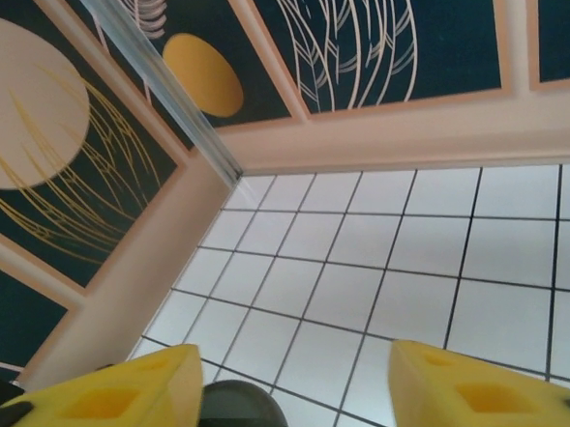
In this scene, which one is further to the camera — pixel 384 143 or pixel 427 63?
pixel 384 143

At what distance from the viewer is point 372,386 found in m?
0.45

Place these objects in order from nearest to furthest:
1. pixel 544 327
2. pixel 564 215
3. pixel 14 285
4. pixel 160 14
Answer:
pixel 544 327 < pixel 564 215 < pixel 14 285 < pixel 160 14

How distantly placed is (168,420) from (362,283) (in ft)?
1.64

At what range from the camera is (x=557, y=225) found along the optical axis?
0.47 metres

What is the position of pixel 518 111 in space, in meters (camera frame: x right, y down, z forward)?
(0.324, -0.142, 0.527)

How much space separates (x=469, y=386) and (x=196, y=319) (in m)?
0.63

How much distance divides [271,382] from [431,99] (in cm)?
46.8

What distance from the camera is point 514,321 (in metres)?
0.42

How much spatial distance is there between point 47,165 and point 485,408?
0.71 meters

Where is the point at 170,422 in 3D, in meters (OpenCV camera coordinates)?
(-0.021, 0.039, 0.070)

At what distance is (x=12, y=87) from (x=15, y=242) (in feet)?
0.79

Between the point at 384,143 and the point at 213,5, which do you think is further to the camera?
the point at 384,143

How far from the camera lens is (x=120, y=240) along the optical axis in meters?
0.73

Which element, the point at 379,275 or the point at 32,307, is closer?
the point at 379,275

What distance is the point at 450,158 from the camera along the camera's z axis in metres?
0.62

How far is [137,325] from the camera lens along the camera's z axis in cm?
72.0

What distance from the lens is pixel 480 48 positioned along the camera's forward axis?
486 mm

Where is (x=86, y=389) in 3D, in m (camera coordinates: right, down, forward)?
(-0.036, 0.032, 0.069)

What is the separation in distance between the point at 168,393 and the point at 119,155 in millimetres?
729

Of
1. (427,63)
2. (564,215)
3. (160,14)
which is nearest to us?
(564,215)

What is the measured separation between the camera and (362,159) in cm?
71.9

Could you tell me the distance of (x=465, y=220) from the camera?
0.54 m
